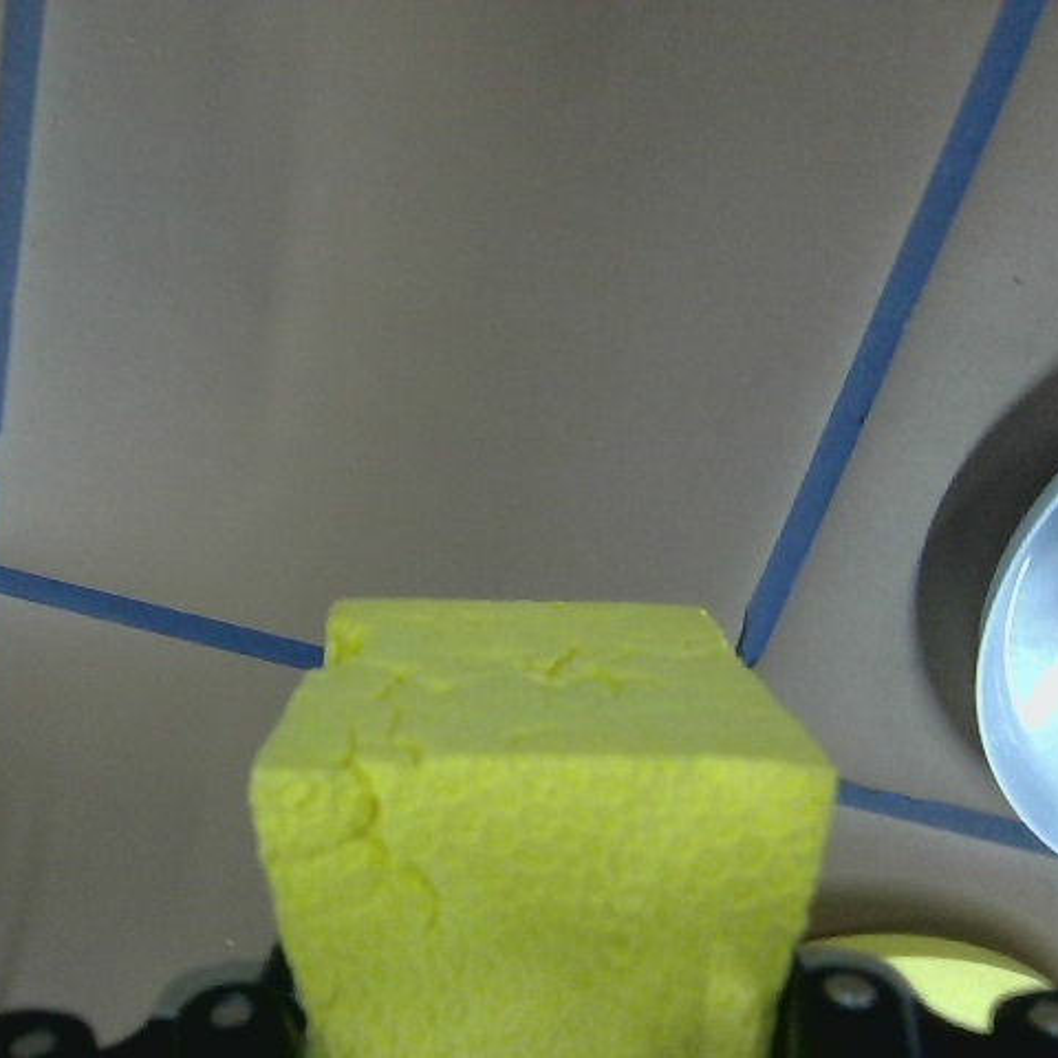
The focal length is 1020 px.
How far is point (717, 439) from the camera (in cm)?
29.1
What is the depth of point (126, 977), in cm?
38.8
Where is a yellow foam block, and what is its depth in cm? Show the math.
Pixel: (545, 827)
Opposite edges: (254, 828), (827, 828)
Size in pixels = 827 - 254 = 573 px
Physical size ~ 6.1 cm
Depth = focal length * physical size / size in pixels = 1020 * 6.1 / 573 = 10.9 cm
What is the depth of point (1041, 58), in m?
0.25
